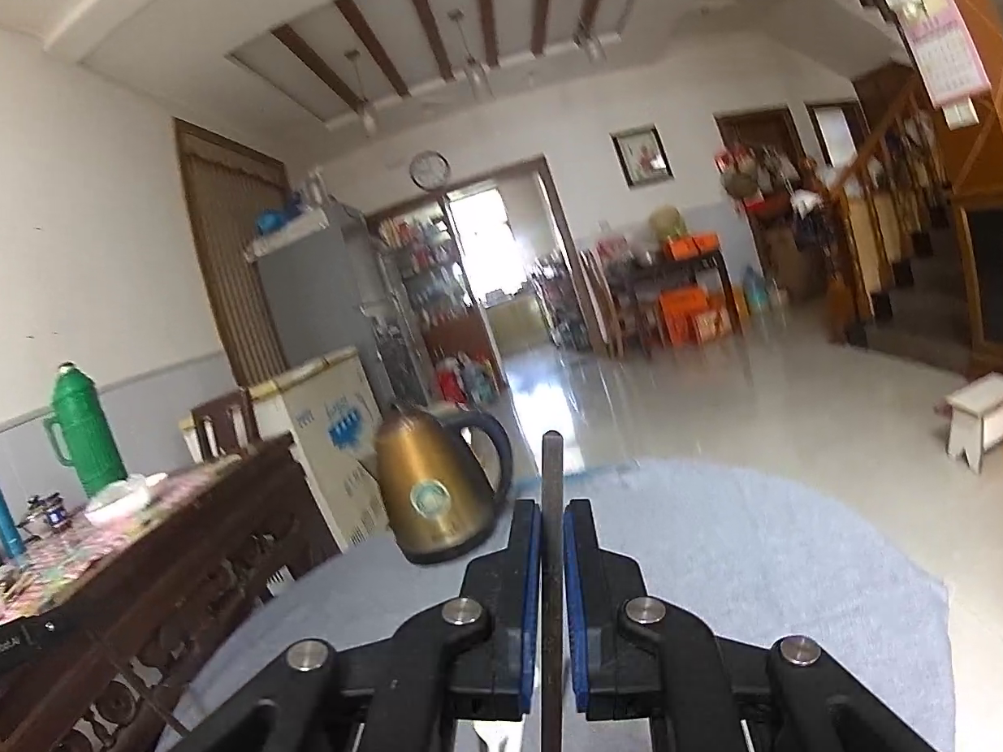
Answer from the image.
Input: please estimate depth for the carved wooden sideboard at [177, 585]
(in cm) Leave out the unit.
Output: 53.6
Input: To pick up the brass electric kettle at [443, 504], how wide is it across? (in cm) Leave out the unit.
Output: 19.9
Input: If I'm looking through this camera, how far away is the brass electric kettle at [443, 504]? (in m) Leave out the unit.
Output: 0.667
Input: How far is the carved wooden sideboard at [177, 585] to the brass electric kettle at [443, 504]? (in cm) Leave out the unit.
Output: 43.4
